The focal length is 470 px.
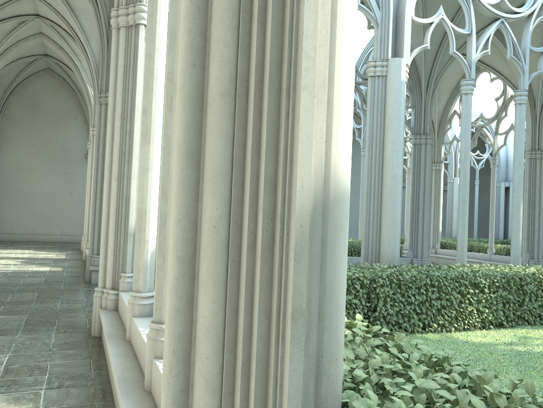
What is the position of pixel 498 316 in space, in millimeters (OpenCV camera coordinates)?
(3327, 1650, 6886)

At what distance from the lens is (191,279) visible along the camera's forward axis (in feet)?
5.12

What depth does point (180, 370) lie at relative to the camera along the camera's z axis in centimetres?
154

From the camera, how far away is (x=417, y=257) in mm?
13224

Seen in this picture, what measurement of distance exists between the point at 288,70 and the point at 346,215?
1.90 feet

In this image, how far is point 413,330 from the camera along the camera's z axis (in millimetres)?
6450

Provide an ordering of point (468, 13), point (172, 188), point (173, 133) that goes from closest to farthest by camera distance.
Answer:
point (172, 188), point (173, 133), point (468, 13)

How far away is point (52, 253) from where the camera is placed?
16.1 m

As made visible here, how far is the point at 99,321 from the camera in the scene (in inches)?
226

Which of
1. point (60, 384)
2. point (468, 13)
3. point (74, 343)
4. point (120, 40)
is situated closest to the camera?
point (60, 384)

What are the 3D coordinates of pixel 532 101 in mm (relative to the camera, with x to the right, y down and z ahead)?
(8392, -3304, 15142)

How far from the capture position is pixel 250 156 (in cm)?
147

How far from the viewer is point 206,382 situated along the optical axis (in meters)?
1.49

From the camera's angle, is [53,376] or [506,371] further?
[506,371]

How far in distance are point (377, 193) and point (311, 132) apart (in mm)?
6057

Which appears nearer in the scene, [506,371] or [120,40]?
[506,371]

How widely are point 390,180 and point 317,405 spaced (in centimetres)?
584

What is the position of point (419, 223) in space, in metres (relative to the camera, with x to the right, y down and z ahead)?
(4.17, 0.56, 13.23)

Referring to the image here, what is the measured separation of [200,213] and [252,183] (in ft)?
0.75

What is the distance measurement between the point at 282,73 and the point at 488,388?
55.4 inches

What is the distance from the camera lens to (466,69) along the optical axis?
8.04 meters

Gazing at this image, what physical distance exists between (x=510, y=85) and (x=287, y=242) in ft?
55.1
